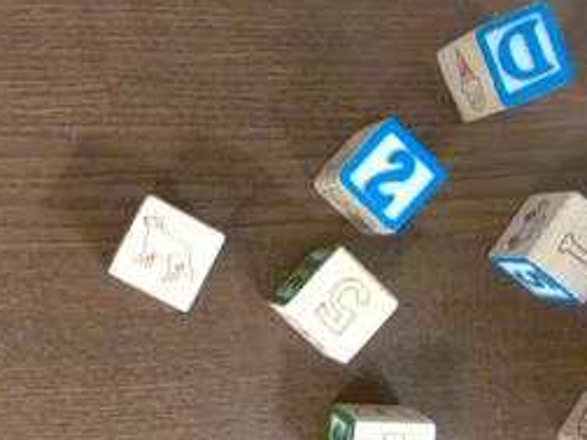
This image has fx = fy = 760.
Query: How far into the scene is the point at <203, 68>, counting from the camera? Measure in centimetres. Round it. Format: JSON
Result: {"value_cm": 29}
Query: Give me the range from the camera to the point at <210, 57>. Measure in centimetres. Round it. Format: JSON
Result: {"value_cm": 29}
Query: Find the depth of the point at <64, 94>. Measure in centimetres. Round it. Format: JSON
Result: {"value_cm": 28}
